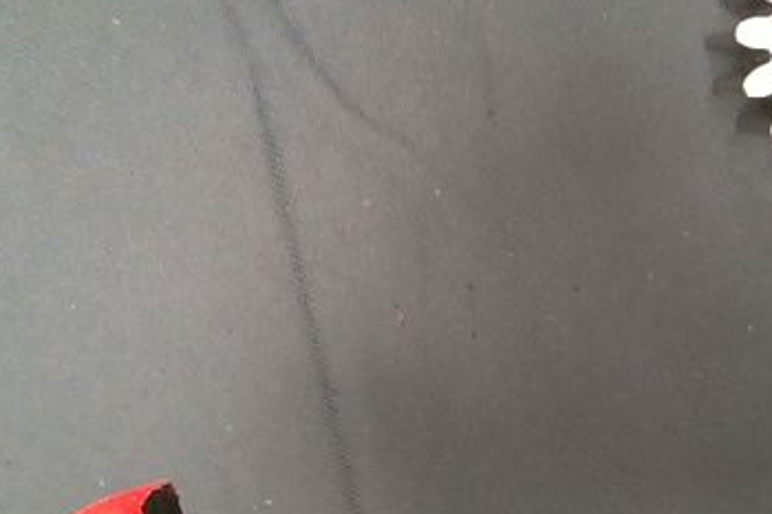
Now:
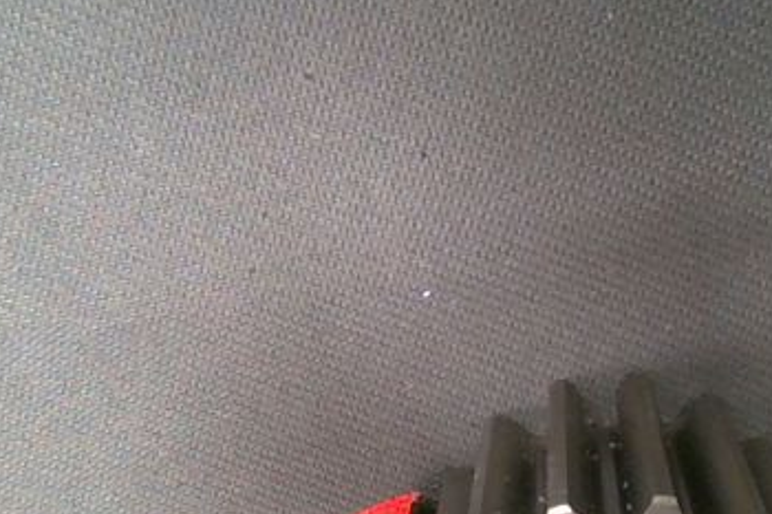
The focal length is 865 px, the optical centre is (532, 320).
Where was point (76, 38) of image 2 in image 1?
out of view
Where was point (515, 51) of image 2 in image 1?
out of view
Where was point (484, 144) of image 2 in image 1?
out of view
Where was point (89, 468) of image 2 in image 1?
out of view
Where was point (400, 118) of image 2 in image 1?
out of view
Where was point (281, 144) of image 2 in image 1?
out of view
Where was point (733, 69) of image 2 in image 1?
out of view
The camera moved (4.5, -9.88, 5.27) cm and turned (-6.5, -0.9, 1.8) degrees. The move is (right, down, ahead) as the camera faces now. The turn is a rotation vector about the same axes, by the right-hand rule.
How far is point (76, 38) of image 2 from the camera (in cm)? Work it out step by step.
Match in image 1: out of view, so can't triangulate
Depth by eye ≈ 8.3 cm
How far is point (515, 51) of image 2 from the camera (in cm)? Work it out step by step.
Match in image 1: out of view, so can't triangulate
Depth by eye ≈ 8.3 cm
